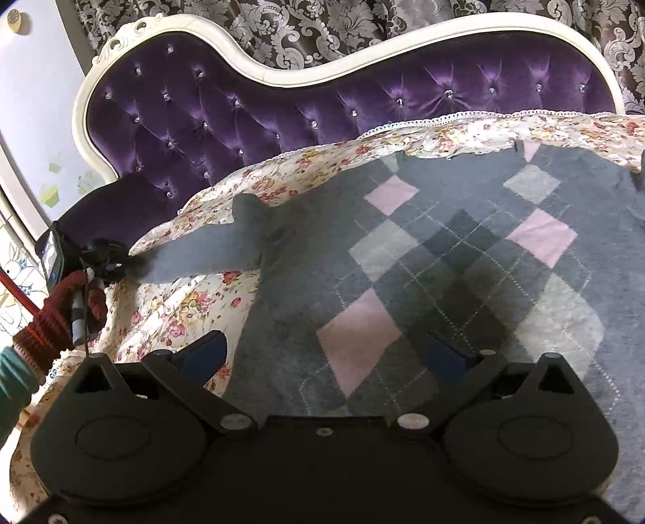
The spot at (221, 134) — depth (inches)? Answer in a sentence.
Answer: The depth of the spot at (221, 134) is 24.5 in.
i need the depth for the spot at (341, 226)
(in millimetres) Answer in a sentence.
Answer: The spot at (341, 226) sits 317 mm from the camera.
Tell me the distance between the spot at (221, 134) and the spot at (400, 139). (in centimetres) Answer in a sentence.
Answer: Taking depth into account, the spot at (221, 134) and the spot at (400, 139) are 41.6 cm apart.
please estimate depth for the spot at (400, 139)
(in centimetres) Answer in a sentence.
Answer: From where the picture was taken, the spot at (400, 139) is about 44.0 cm away.
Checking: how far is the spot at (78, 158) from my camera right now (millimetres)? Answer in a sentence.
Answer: From where the picture was taken, the spot at (78, 158) is about 607 mm away.
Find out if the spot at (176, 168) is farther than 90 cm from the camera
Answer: nope
